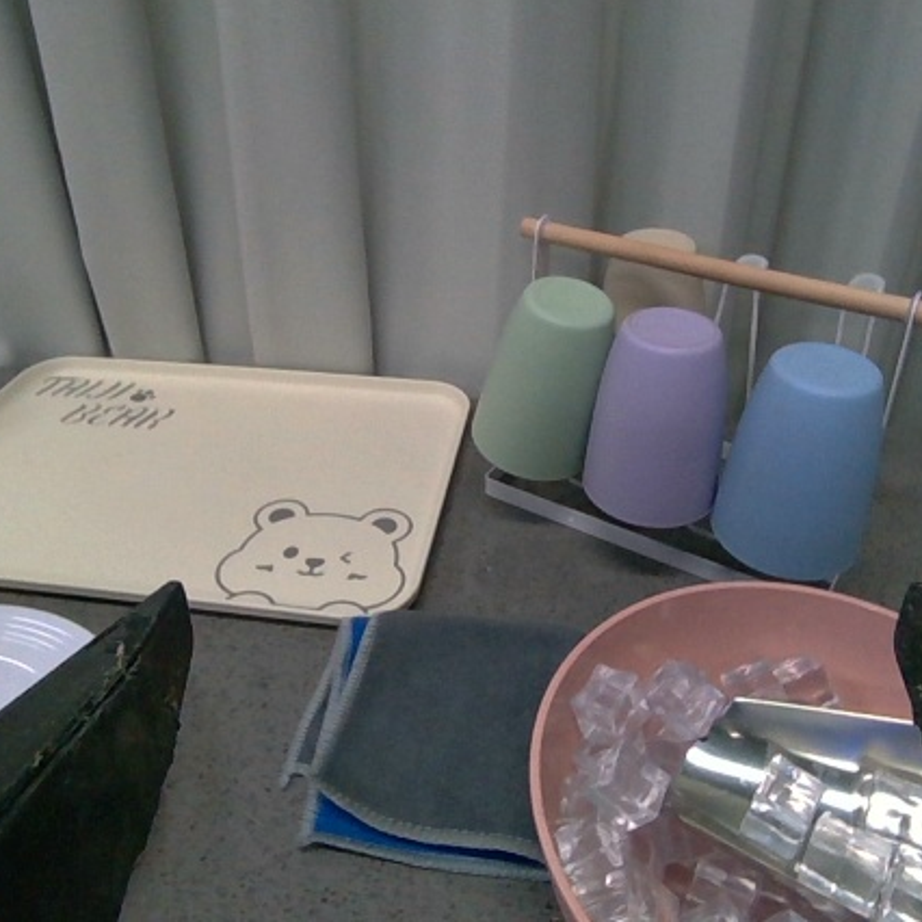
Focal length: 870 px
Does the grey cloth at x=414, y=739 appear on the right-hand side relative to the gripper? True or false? False.
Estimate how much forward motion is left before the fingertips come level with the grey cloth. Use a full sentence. The approach-axis offset between the TCP and the grey cloth is 20.0cm.
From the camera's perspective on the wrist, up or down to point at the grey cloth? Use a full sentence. To aim directly at the grey cloth, the end effector must shift, in its own camera frame, down.
